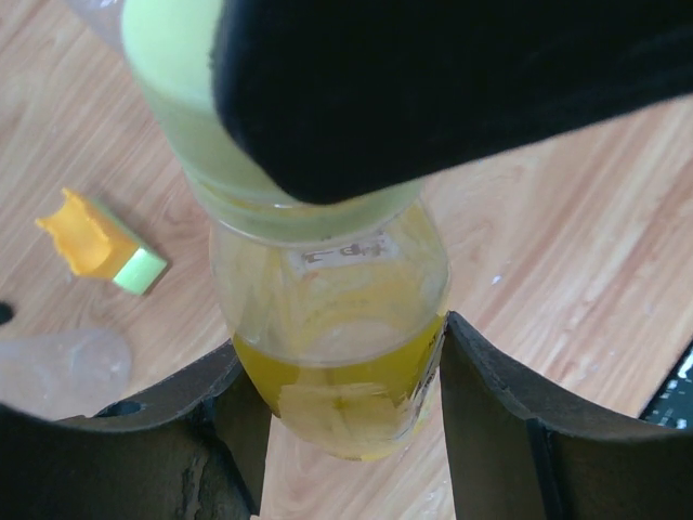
- range to point 384,460 (cm): 33.7
- depth reading for point 196,329 (cm): 36.4
- larger camera distance point 656,338 or point 33,183: point 33,183
- point 620,259 depth from viewpoint (cm): 33.7
- point 578,238 distance from viewpoint (cm): 34.2
- Euclidean point 578,238–point 196,329 (cm): 29.7
- distance camera to point 181,275 (cm): 37.0
